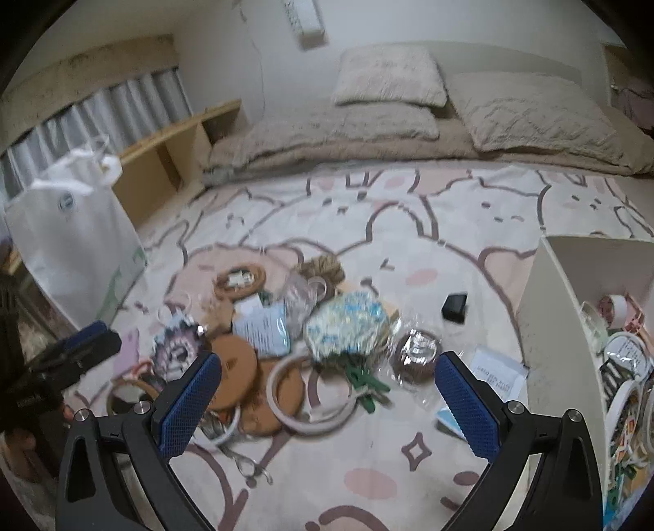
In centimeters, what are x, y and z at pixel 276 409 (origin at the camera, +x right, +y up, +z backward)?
(-5.1, -12.4, -21.7)

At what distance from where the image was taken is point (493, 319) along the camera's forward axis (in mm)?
249

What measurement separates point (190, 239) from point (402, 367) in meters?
0.61

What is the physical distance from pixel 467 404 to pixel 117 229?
0.68m

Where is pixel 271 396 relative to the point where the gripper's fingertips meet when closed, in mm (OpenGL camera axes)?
(-59, -78, -98)

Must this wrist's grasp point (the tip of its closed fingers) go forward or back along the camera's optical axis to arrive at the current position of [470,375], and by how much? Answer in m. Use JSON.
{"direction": "back", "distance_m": 0.045}

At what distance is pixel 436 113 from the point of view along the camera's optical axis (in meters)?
0.67

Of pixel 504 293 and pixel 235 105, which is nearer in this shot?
pixel 504 293

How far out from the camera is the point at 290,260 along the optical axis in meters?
0.44

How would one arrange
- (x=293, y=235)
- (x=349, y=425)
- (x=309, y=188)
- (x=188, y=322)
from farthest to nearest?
1. (x=309, y=188)
2. (x=293, y=235)
3. (x=188, y=322)
4. (x=349, y=425)

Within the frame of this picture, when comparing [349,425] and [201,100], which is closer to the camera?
[349,425]

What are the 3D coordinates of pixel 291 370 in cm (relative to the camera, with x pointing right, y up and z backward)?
(-4.2, -9.9, -26.3)

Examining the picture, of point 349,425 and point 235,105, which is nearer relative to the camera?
point 349,425

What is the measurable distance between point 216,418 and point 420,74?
3.365 feet

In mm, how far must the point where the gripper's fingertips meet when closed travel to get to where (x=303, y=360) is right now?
149

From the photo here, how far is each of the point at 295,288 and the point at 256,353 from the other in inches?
3.94

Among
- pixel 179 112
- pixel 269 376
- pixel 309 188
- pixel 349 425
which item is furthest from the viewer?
pixel 179 112

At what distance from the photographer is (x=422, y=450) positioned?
17.7 centimetres

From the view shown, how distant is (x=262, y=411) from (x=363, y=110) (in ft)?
2.75

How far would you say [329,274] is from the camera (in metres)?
0.35

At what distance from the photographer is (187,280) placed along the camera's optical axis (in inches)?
18.28

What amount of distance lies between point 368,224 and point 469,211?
7.61 inches

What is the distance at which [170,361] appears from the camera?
279 mm

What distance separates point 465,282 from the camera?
0.30 metres

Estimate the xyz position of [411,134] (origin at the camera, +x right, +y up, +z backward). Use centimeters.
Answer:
(23.7, 42.1, -61.2)

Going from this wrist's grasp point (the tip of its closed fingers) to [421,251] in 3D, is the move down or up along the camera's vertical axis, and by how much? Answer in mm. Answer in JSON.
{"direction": "up", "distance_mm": 81}

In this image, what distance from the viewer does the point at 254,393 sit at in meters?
0.25
